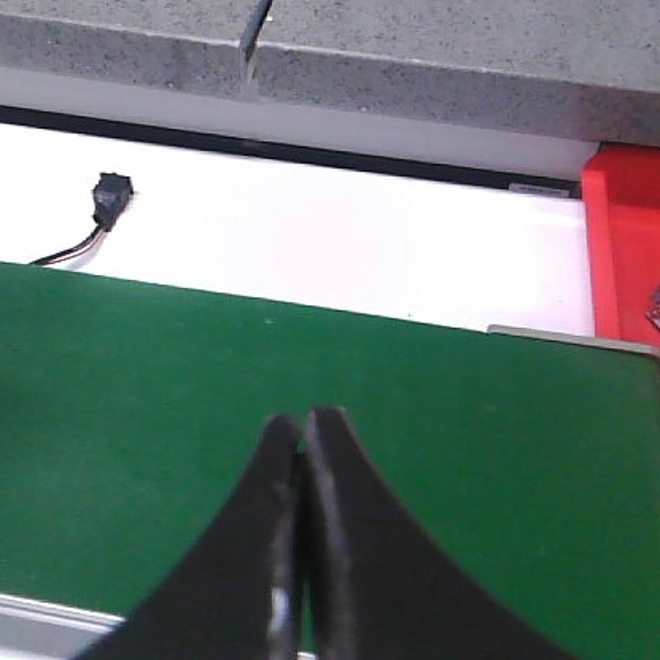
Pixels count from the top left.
Were the red tray at (646, 194) exchanged with an item placed at the very middle of the picture, in which direction, left or right, would the item be carried?
[1] left
[2] right
[2]
To move the red tray at (646, 194) farther from the frame's centre, would a left or right pan of the camera help?
[1] right
[2] left
[2]
